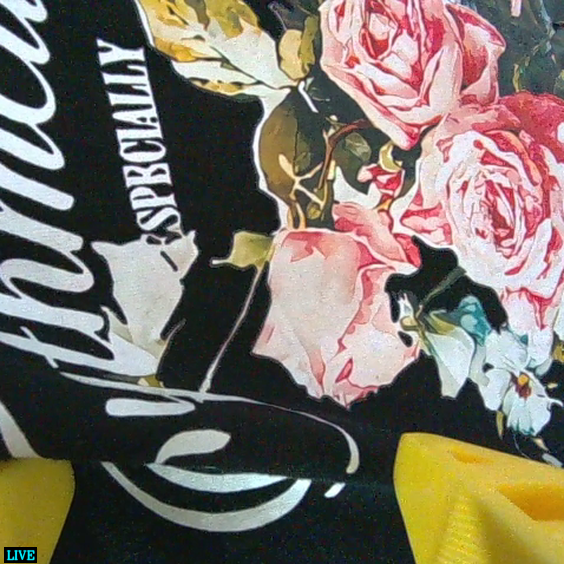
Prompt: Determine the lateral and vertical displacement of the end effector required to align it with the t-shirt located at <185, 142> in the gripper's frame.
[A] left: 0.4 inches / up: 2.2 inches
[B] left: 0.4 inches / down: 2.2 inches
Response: [A] left: 0.4 inches / up: 2.2 inches

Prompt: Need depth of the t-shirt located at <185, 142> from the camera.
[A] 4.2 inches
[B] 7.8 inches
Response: [A] 4.2 inches

